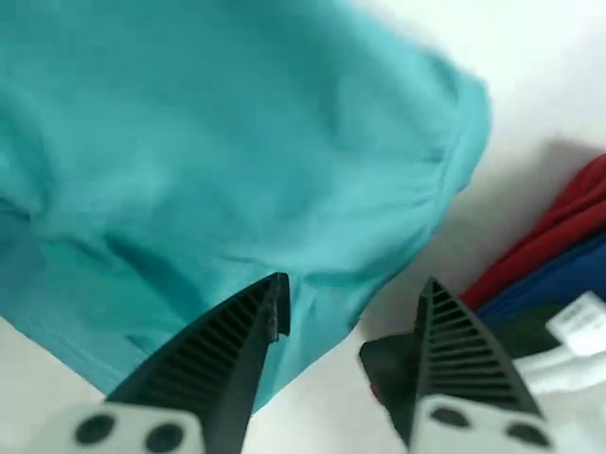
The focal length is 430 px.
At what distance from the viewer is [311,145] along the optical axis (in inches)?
6.71

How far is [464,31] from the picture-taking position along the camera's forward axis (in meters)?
0.163

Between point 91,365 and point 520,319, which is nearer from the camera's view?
point 520,319

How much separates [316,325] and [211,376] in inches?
4.33

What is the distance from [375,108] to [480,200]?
62 mm

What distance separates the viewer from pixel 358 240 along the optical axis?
0.180 m

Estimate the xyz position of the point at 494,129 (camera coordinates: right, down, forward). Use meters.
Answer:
(0.074, -0.040, 0.176)

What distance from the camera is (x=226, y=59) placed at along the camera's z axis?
165 millimetres

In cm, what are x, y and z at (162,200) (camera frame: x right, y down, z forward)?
(-6.3, -1.1, 17.8)

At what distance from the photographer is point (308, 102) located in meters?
0.168

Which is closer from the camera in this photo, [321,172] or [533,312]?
[533,312]

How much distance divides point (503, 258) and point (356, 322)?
0.233 feet

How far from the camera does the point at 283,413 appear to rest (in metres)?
0.218

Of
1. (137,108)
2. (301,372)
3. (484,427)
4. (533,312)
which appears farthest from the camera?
(301,372)

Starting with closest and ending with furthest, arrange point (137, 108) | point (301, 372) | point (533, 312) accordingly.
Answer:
point (533, 312), point (137, 108), point (301, 372)

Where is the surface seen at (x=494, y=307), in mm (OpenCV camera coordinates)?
(68, 30, 161)

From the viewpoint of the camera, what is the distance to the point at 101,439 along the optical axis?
70 mm

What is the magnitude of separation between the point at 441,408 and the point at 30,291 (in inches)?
7.43

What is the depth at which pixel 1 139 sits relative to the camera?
0.167m

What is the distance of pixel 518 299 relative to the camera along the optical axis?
15.4 cm

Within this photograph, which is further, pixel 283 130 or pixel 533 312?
pixel 283 130

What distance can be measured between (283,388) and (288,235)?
0.276 ft

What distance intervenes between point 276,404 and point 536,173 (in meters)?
0.163
